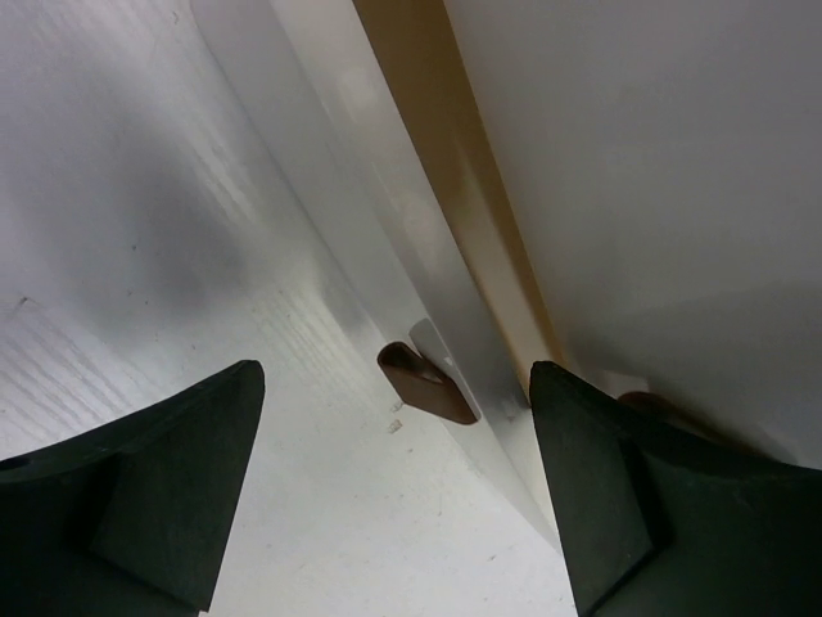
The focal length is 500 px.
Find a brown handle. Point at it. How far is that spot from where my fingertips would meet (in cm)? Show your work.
Where the fingertips would meet: pixel (394, 370), depth ~ 14.9 cm
Brown handle: pixel (423, 383), depth ~ 15.4 cm
Forward = object depth - fingertip depth = 15.4 - 14.9 = 0.5 cm
Right of the fingertips ~ 0.8 cm
Down from the fingertips ~ 0.5 cm
Total distance = sqrt(forward**2 + right**2 + down**2) = sqrt(0.5**2 + 0.8**2 + 0.5**2) = 1.1 cm
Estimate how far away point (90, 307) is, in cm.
14.7
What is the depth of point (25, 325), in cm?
14.1
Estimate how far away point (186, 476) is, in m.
0.10
